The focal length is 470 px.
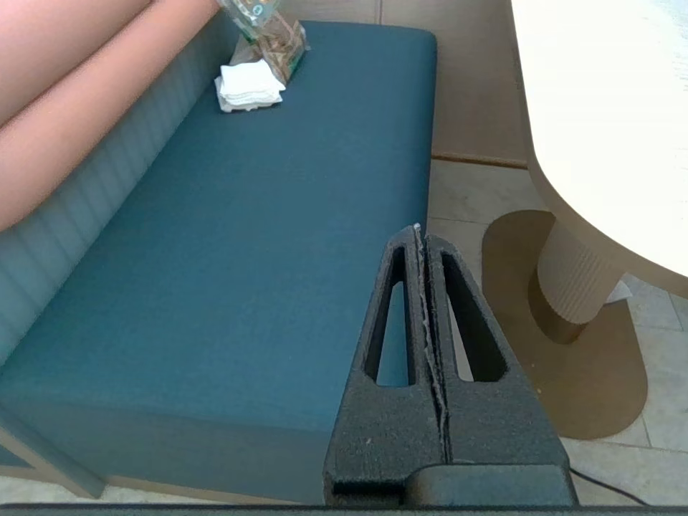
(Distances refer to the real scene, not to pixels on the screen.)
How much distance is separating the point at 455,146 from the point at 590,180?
1.33 meters

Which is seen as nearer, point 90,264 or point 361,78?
point 90,264

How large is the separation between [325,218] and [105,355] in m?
0.37

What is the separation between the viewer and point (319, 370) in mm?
597

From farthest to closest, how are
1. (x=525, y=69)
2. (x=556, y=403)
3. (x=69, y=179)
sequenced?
(x=556, y=403)
(x=69, y=179)
(x=525, y=69)

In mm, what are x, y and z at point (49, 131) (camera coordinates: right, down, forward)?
(-342, -147, 565)

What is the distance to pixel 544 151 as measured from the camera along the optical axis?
16.37 inches

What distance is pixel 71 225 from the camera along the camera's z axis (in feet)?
2.26

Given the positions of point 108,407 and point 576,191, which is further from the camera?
point 108,407

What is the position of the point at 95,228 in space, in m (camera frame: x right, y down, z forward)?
(-0.382, -0.044, 0.744)

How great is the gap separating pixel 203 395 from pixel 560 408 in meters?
0.78

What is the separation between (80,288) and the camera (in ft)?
2.25

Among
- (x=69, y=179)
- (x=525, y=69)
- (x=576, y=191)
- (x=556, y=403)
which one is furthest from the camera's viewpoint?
(x=556, y=403)

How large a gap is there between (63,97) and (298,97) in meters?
0.54

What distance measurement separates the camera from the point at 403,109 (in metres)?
1.01

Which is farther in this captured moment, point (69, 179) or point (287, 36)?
point (287, 36)

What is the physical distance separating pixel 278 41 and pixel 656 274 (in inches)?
37.44

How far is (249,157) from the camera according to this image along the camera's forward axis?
89.5 centimetres

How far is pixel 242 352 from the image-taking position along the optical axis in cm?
61.3

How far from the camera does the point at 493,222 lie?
1392mm

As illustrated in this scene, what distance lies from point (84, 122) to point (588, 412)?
106.5cm

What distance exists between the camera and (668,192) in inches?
14.97

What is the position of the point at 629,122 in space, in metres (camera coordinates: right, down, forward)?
(0.289, -0.137, 0.454)
